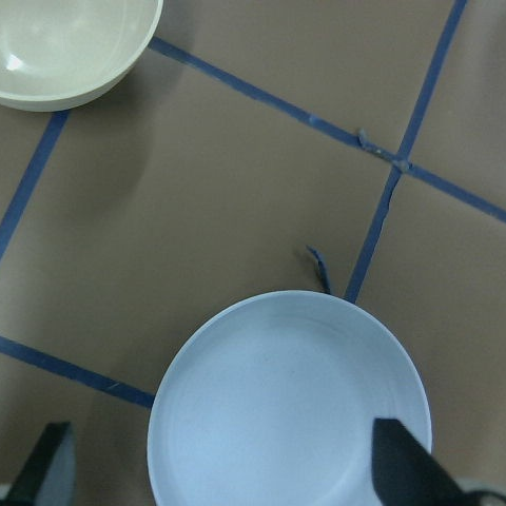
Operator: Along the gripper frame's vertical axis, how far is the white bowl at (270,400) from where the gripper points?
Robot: 0.067m down.
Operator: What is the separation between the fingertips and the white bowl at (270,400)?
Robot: Approx. 0.201m.
